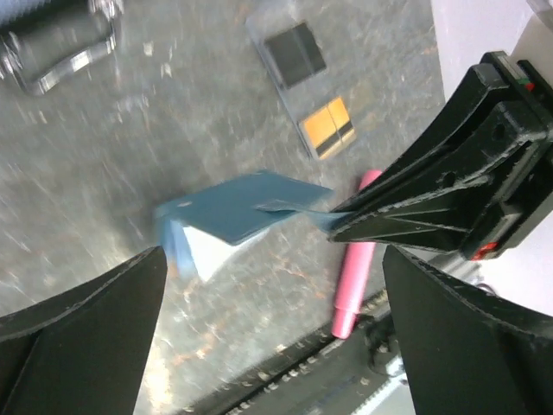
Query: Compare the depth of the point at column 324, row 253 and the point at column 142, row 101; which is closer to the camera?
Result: The point at column 142, row 101.
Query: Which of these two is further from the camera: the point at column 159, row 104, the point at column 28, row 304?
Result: The point at column 159, row 104.
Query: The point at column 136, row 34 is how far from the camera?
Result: Approx. 35.5 centimeters.
